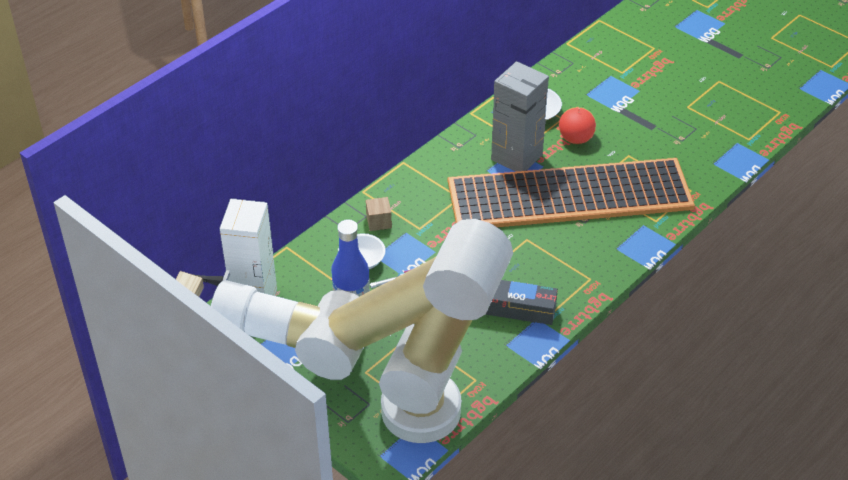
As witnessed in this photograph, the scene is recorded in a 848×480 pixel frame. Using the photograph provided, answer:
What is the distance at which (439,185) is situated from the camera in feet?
8.342

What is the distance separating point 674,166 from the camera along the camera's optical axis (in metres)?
2.555

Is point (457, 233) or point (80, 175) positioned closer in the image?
point (457, 233)

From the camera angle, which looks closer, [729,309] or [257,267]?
[257,267]

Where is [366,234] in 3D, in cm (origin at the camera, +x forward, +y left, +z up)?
(241.7, 10.1, 1.0)

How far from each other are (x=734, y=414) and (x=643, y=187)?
0.830 metres

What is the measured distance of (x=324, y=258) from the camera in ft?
7.915

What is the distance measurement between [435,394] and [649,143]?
82.5 centimetres

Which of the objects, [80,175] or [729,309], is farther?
[729,309]

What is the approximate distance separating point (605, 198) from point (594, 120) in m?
0.184

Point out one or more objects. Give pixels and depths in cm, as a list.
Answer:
- cube [378,214]: 243.4 cm
- keyboard [571,193]: 250.6 cm

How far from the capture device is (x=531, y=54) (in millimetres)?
3420

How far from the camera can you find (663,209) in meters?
2.482

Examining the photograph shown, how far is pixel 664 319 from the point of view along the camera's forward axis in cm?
331.1

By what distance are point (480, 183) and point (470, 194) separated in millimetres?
35

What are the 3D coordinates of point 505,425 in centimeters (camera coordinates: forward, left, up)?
(309.1, -18.3, -41.8)

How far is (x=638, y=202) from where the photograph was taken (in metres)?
2.485

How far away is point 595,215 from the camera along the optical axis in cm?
247.2
